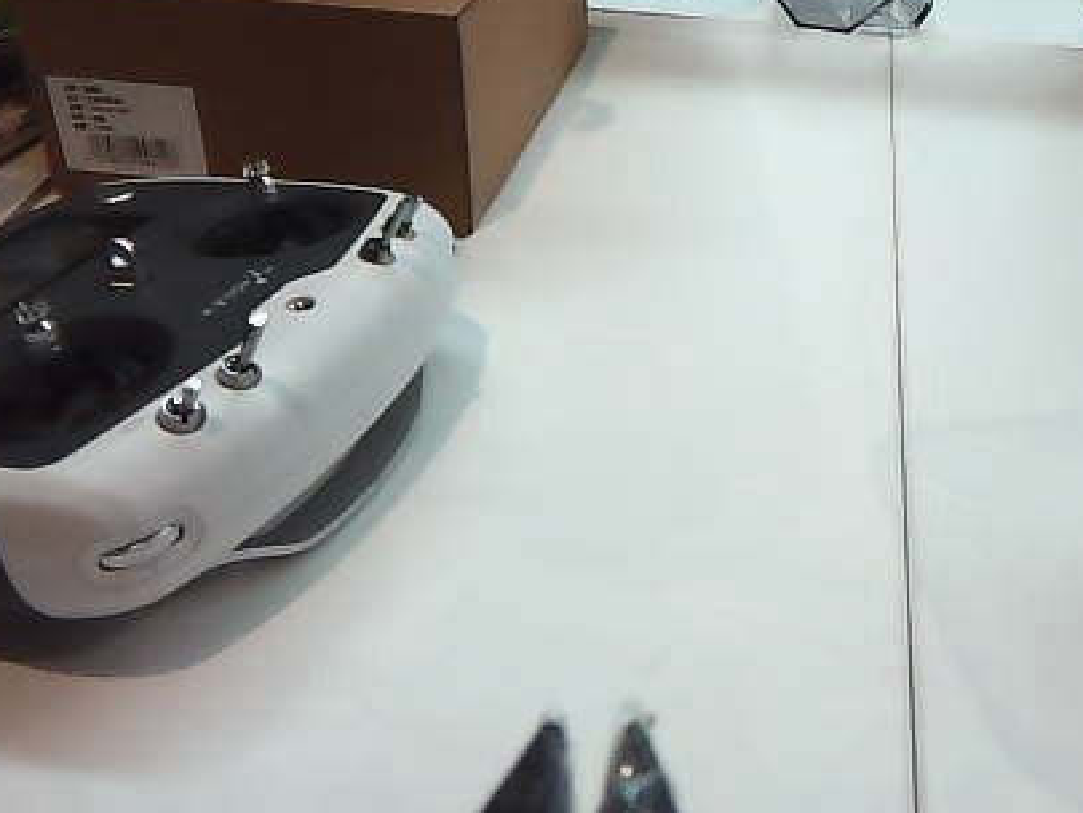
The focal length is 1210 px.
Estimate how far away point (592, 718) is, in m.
0.28
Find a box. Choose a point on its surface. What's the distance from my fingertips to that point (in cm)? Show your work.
Where the fingertips would meet: at (596, 770), depth ≈ 9.5 cm
Box: at (410, 81), depth ≈ 45.3 cm
Ahead = object depth - fingertip depth = 45.3 - 9.5 = 35.8 cm
Right of the fingertips ≈ -10.4 cm
Down from the fingertips ≈ -11.3 cm
Distance = √(ahead² + right² + down²) = √(35.8² + (-10.4)² + (-11.3)²) = 39.0 cm
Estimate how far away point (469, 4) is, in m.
0.45
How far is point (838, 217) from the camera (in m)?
0.52
